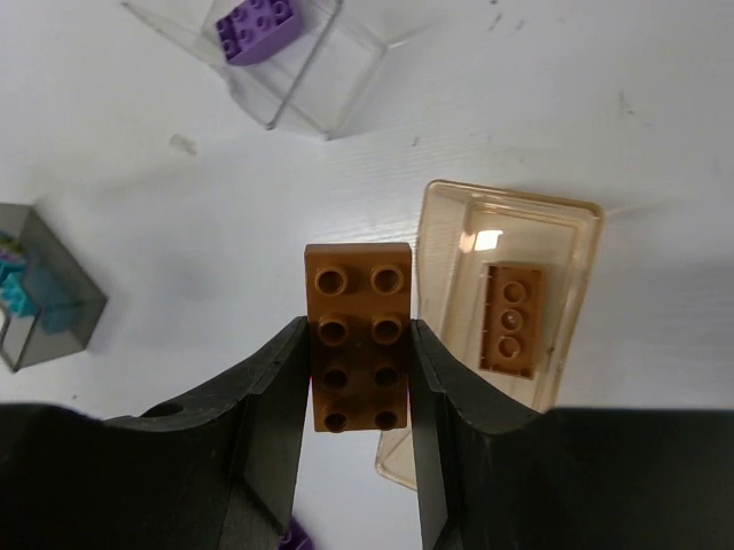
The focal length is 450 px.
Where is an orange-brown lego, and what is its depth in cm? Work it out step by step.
Position in the image: (358, 283)
Endpoints: (358, 245), (361, 429)
Apparent span = sqrt((361 - 358)^2 + (429 - 245)^2) = 184 px
Actual span ≈ 5.9 cm
Distance from the camera = focal length * actual span / apparent span = 450 * 5.9 / 184 = 14.4 cm
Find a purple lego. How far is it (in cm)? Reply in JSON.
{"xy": [258, 28], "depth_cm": 29.9}
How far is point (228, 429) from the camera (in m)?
0.067
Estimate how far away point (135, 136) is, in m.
0.393
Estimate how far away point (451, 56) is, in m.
0.271
